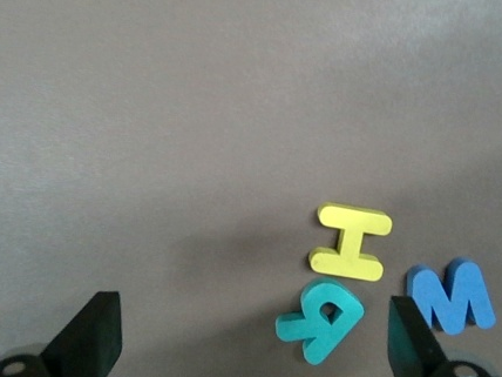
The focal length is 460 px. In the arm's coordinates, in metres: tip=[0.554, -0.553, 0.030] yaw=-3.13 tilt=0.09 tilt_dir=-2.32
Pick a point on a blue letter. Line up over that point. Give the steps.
Blue letter: at (463, 300)
Where the gripper would land: (255, 284)
Gap right in the picture: about 0.092 m
Gap up in the picture: about -0.008 m
Picture right, in the arm's axes = (cos(yaw), sin(yaw)) = (cos(-3.13), sin(-3.13)) = (-1.000, -0.012)
Picture up, in the arm's axes = (-sin(yaw), cos(yaw)) = (0.012, -1.000)
Move = gap right * picture right + gap up * picture up = 0.092 * (-1.000, -0.012) + (-0.008) * (0.012, -1.000) = (-0.092, 0.007) m
Target = tip + move = (0.554, -0.553) + (-0.092, 0.007) = (0.462, -0.546) m
Distance to move = sqrt((-0.092)^2 + 0.007^2) = 0.092 m
Lined up before moving (within 0.02 m)? 0.092 >= 0.02, so no
